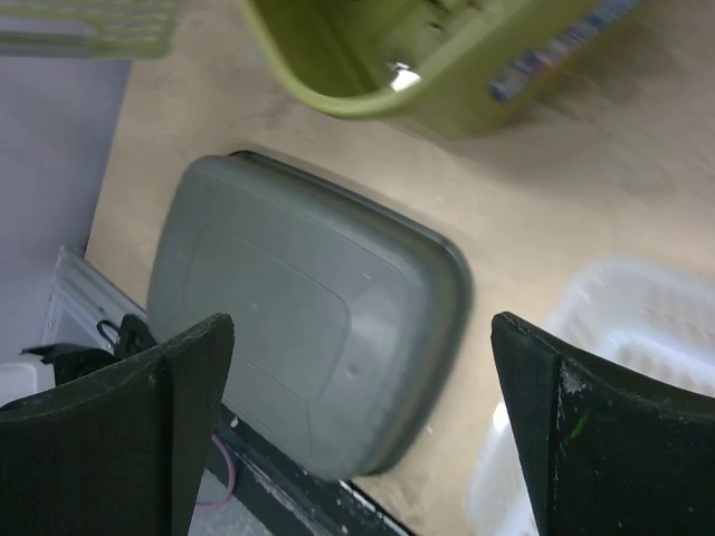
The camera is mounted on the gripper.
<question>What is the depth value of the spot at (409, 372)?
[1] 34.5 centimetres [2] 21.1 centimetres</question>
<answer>1</answer>
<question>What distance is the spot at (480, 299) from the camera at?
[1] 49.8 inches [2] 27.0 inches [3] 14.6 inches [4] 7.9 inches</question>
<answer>3</answer>
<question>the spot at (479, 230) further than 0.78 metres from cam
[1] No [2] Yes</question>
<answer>1</answer>
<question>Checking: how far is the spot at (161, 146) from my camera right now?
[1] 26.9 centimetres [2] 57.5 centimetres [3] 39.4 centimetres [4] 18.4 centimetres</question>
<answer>2</answer>
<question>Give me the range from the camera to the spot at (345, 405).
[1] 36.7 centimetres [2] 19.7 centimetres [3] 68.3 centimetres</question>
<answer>1</answer>
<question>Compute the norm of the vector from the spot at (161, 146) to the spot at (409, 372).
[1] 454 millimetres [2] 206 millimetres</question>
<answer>1</answer>
